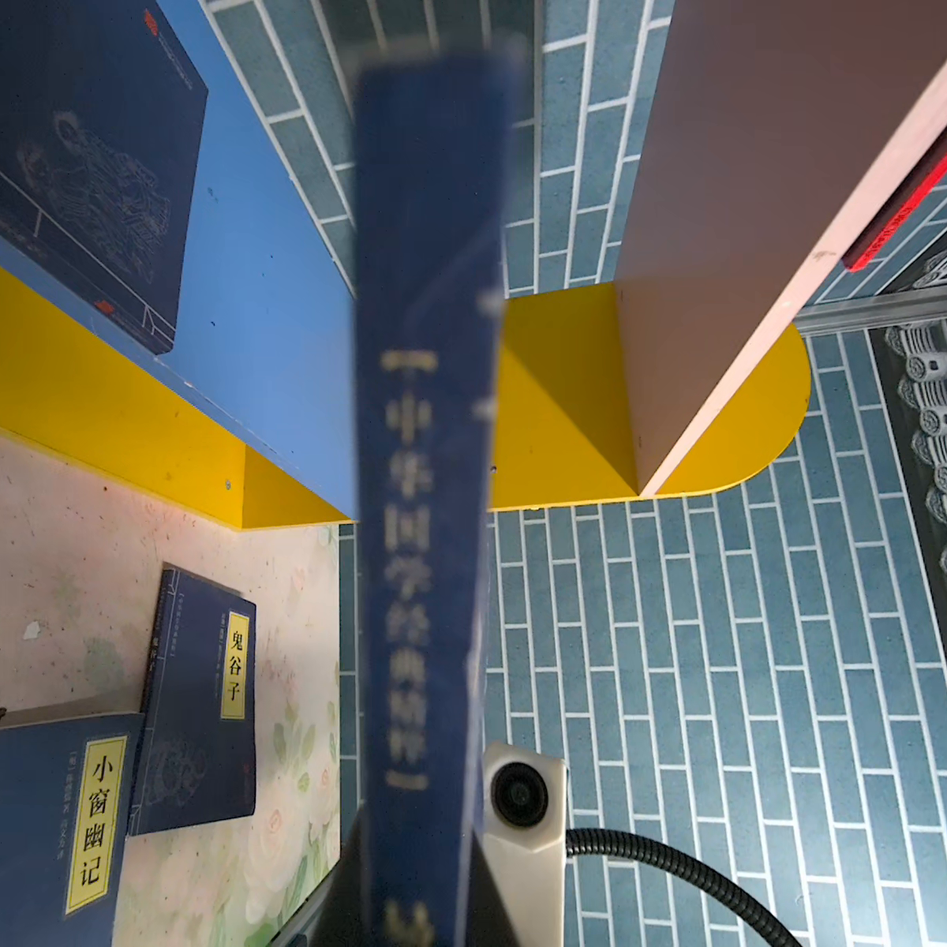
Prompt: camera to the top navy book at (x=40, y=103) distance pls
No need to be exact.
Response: Maybe 17 centimetres.

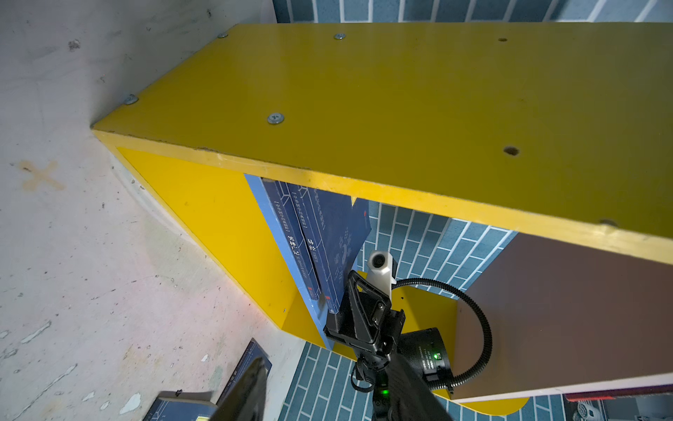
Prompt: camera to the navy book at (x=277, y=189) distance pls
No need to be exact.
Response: Maybe 15 centimetres.

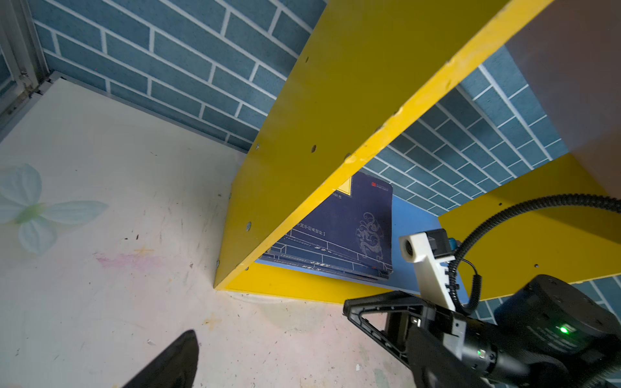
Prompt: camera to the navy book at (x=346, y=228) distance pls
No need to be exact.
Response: Maybe 28 centimetres.

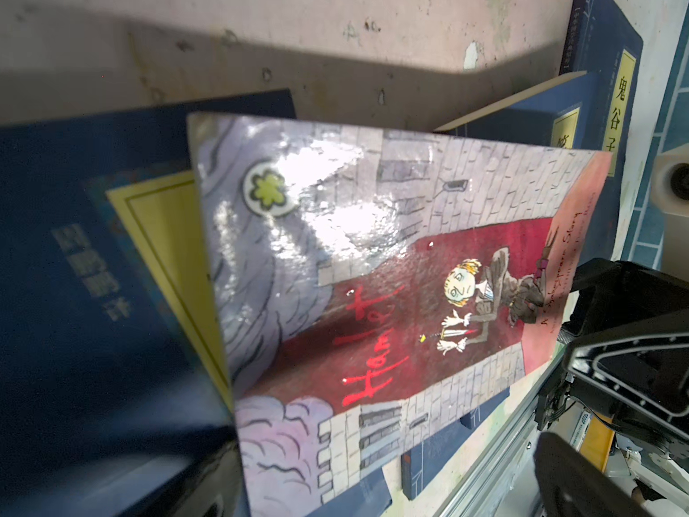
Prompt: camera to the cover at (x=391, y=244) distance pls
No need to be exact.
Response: Maybe 9 centimetres.

